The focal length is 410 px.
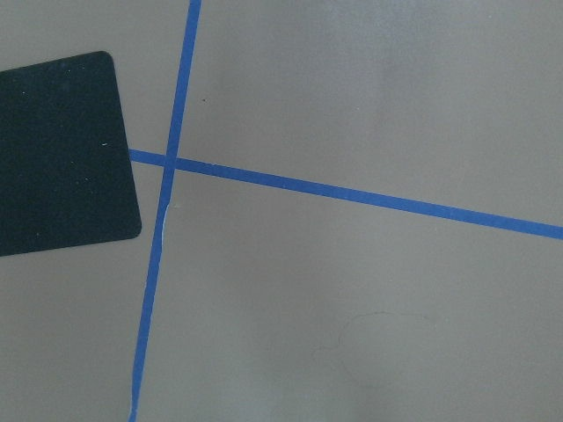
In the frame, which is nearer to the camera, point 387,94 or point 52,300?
point 387,94

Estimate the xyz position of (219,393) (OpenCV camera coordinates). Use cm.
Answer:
(-5.7, 16.8, 36.9)

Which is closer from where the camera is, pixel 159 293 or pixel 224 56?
pixel 224 56

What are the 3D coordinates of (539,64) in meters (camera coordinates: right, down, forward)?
(0.202, -0.113, 0.316)

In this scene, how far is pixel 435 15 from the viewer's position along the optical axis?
32.0cm

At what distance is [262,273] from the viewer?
1.165 feet

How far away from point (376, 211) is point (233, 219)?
0.12 m

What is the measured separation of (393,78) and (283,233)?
0.16 metres

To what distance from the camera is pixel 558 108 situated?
31.8 cm

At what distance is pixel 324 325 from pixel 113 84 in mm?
278

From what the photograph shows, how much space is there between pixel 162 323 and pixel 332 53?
279 mm

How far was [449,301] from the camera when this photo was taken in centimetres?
34.1

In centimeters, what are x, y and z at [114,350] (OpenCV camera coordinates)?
(-15.5, 13.1, 37.6)

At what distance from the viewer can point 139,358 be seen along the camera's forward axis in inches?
14.71

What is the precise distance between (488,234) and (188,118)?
0.883 ft

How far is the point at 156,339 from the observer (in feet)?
1.22

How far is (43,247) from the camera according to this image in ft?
1.22

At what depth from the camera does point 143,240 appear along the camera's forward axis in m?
0.36

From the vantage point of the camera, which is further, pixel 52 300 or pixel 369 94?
pixel 52 300

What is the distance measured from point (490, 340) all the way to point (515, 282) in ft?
0.17

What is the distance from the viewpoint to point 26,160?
0.37 metres
